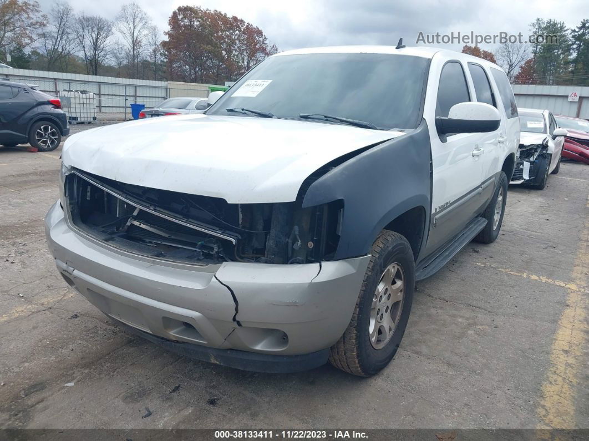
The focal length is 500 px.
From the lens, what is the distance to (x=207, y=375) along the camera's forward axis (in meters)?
2.92

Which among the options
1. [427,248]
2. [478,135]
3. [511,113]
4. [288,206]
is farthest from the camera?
[511,113]

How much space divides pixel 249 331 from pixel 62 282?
2501mm

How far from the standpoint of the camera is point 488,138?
451 centimetres

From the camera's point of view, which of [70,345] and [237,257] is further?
[70,345]

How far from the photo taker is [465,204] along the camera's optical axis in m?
4.09

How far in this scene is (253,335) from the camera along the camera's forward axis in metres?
2.33

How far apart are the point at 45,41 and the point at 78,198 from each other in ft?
189

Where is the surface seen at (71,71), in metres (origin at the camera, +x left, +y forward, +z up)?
(24.46, 54.66, 16.39)

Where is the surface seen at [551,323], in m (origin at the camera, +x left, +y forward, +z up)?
(-1.97, 3.83, -0.79)

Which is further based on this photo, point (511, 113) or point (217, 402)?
point (511, 113)

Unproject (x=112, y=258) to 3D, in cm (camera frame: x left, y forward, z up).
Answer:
(92, 253, -19)

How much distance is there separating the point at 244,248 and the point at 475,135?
2564 millimetres

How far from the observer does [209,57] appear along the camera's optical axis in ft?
180

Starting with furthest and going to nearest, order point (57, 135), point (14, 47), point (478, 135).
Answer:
1. point (14, 47)
2. point (57, 135)
3. point (478, 135)

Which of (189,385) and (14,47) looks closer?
(189,385)

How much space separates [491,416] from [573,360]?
1.03m

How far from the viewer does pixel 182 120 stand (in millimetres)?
3551

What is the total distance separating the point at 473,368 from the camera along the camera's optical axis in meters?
3.10

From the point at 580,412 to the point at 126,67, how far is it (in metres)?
63.6

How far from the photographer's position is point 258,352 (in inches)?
93.8

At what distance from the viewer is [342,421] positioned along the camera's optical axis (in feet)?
8.32

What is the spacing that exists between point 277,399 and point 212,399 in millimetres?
351
